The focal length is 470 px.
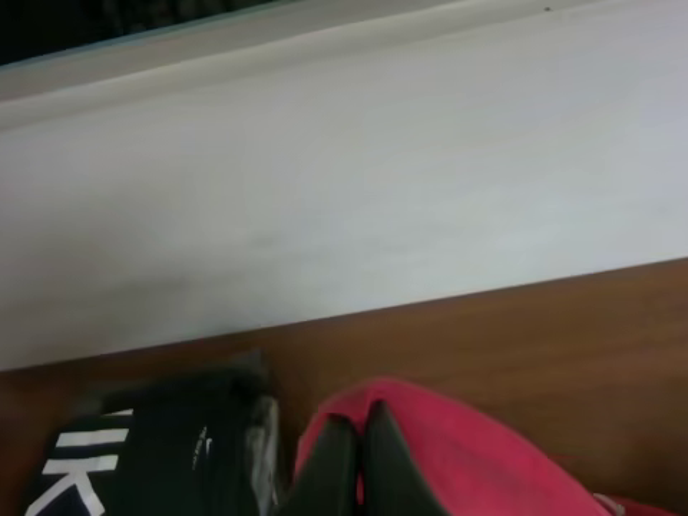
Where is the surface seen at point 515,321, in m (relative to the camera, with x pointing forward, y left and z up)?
(0.580, -0.217, -0.081)

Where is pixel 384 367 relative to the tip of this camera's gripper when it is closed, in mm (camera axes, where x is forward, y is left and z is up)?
(484, -48, -103)

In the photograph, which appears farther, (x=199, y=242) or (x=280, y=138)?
(x=199, y=242)

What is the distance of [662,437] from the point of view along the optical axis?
463mm

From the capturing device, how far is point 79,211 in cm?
47.2

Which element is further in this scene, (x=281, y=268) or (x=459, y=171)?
(x=281, y=268)

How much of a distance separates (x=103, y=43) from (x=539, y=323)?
546 mm

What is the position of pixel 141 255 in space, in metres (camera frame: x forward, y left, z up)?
(0.527, 0.225, 0.002)

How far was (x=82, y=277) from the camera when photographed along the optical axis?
1.805ft

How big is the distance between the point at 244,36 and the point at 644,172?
0.410 m

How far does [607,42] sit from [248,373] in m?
0.485

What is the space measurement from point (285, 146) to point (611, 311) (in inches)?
17.36

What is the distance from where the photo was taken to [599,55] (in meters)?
0.365

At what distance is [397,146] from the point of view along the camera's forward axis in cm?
42.8

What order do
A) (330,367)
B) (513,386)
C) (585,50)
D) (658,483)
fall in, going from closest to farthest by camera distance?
(585,50)
(658,483)
(513,386)
(330,367)

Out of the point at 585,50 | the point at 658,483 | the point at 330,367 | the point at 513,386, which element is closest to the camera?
the point at 585,50

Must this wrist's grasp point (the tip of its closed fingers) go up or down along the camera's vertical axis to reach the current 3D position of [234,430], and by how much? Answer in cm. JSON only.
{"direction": "down", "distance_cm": 14.9}

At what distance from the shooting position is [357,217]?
495mm

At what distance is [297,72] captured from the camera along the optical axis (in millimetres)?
371

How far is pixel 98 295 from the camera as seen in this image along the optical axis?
57.8 centimetres

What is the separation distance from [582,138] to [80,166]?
46.5 cm

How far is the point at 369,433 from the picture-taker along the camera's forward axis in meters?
0.076

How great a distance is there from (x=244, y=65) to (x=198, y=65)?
3.6 cm

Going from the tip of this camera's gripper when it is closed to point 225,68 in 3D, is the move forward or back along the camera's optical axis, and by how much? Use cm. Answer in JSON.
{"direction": "forward", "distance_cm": 27.4}

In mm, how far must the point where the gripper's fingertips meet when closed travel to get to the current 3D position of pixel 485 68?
352

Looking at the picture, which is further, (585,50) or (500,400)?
(500,400)

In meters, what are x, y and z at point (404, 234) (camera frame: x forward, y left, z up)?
(0.521, -0.069, 0.026)
